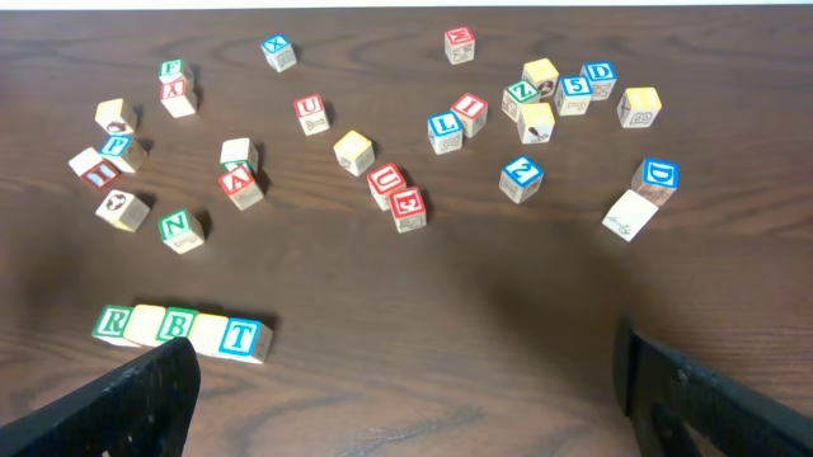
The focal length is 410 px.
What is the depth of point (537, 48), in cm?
53.1
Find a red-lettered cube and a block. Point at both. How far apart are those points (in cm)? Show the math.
Red-lettered cube: pixel (385, 178), depth ≈ 41.3 cm
Block: pixel (633, 210), depth ≈ 37.3 cm
Offset in the image plane ≈ 22.9 cm
Depth offset = 41.3 − 37.3 = 4.0 cm
Total distance = √(offset in the image plane² + depth offset²) = √(22.9² + 4.0²) = 23.2 cm
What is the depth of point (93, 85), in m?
0.569
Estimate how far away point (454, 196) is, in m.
0.432
